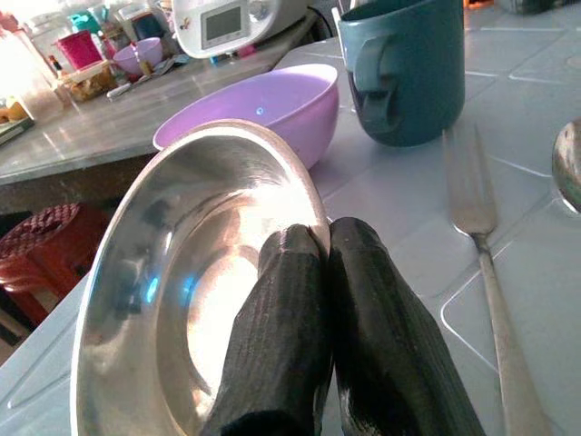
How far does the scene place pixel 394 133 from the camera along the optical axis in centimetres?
24.7

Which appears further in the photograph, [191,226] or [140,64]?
[140,64]

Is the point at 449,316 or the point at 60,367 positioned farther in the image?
the point at 60,367

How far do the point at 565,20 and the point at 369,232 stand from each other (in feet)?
1.425

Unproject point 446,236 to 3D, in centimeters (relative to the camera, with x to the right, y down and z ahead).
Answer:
(7.6, 1.1, 18.1)

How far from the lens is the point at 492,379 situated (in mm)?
124

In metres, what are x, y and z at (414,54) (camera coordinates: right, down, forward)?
(0.071, -0.092, 0.212)

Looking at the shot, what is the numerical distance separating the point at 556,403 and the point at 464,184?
12.1cm

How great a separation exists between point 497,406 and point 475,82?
0.938 ft

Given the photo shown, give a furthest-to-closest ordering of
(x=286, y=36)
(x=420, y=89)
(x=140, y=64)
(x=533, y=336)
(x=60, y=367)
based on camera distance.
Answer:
(x=140, y=64)
(x=286, y=36)
(x=420, y=89)
(x=60, y=367)
(x=533, y=336)

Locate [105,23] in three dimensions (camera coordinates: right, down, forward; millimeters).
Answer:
(-559, -576, 1108)

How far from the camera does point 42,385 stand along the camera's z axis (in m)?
0.186

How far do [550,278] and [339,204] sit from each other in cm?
11.7

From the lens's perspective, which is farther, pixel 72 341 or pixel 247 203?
pixel 72 341

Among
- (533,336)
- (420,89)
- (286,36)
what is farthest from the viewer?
(286,36)

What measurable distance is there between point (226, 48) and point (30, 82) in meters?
0.530

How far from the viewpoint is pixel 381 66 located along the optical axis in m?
0.217

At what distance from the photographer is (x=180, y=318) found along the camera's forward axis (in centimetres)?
17.4

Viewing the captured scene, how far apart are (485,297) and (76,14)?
1371 mm

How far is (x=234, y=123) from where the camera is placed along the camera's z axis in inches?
5.18

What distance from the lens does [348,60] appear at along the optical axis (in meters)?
0.232

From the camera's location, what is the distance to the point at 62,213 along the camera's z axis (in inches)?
40.74

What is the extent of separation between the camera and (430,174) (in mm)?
225
